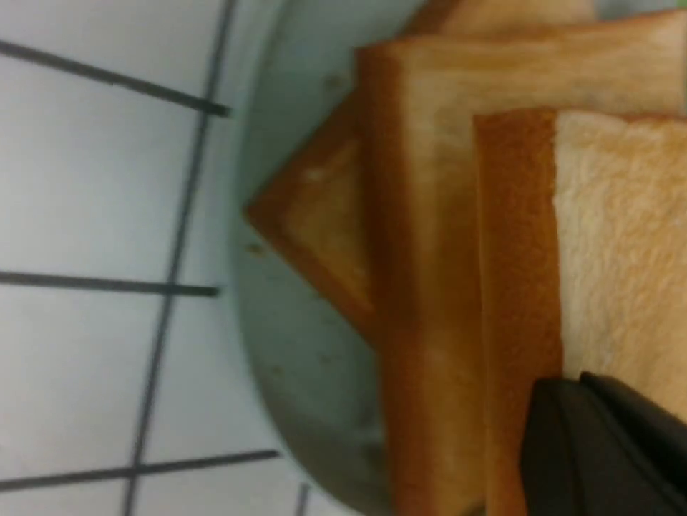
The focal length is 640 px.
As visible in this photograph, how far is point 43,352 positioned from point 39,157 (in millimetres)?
35

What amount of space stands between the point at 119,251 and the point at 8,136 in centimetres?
2.8

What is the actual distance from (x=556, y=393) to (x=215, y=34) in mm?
94

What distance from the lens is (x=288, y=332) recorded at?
0.150 m

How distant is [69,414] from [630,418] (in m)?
0.098

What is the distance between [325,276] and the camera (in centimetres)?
14.2

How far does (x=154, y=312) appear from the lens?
13.0cm

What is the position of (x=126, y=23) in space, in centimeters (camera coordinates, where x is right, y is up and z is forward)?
(-4.0, 4.3, 12.0)

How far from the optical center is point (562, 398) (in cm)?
10.6

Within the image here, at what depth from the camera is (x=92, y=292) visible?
121 millimetres

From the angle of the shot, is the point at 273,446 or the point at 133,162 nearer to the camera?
the point at 133,162

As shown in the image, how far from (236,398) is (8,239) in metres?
0.059

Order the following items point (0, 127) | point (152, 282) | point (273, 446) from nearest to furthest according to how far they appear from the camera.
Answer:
1. point (0, 127)
2. point (152, 282)
3. point (273, 446)

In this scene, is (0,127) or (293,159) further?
(293,159)

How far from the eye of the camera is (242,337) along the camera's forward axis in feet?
0.468

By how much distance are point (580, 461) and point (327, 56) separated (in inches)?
3.96

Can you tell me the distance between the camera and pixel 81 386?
122mm

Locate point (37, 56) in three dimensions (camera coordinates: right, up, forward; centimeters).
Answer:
(-5.3, 3.5, 11.1)

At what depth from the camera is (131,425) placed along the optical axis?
12.9 centimetres

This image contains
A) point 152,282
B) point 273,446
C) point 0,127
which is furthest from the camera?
point 273,446

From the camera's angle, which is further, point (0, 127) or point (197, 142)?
point (197, 142)

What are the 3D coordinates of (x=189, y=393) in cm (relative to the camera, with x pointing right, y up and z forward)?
(-3.3, -2.9, 13.7)

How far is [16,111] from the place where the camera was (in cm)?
11.0
